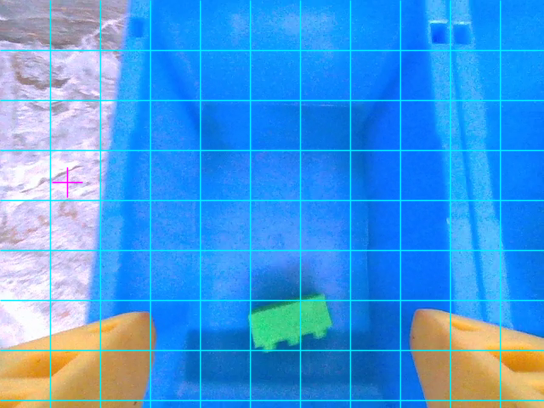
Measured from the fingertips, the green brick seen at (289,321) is 11 cm away.
